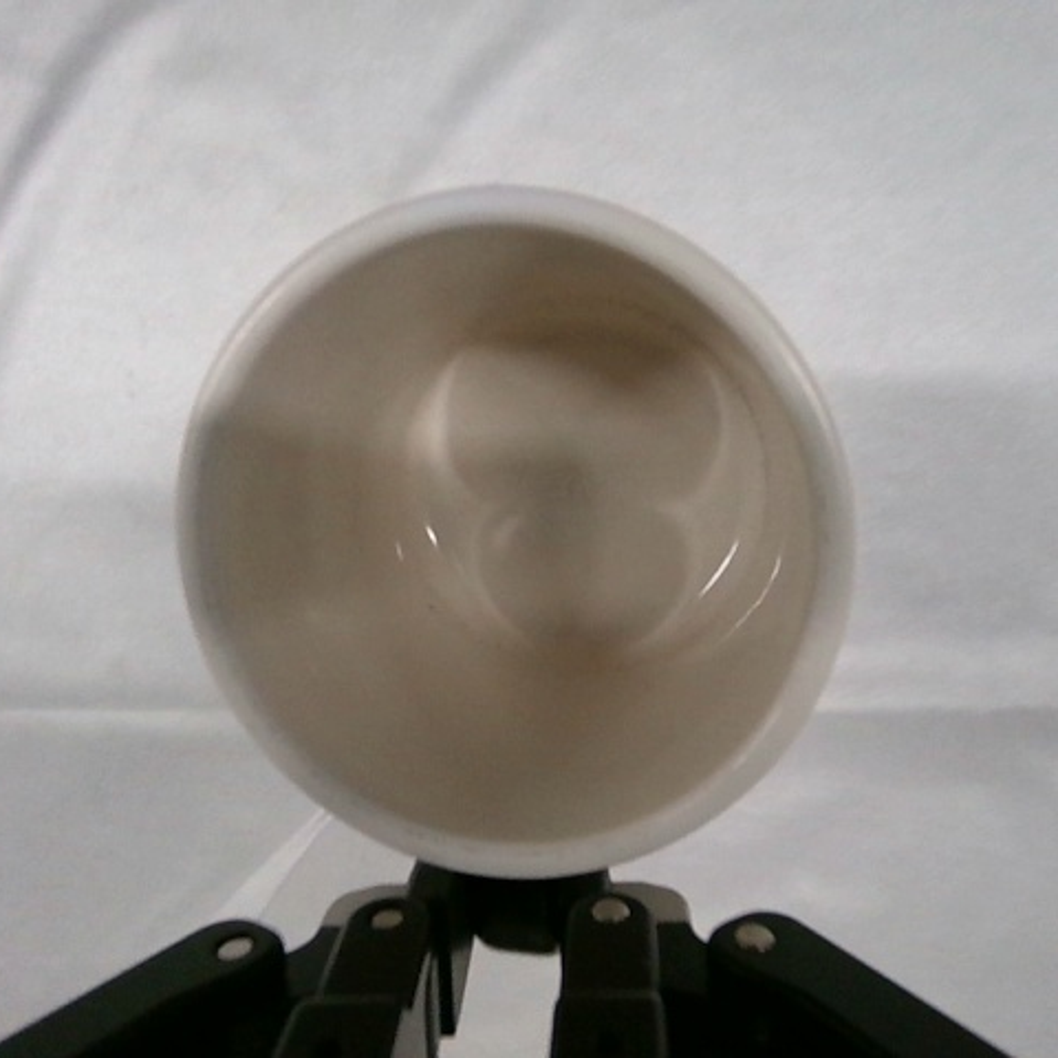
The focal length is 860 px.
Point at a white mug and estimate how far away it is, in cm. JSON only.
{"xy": [519, 538], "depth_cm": 19.1}
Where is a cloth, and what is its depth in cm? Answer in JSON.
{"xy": [999, 210], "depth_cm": 29.7}
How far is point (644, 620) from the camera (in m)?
0.194
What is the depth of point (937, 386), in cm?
30.7
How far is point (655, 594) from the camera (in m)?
0.193
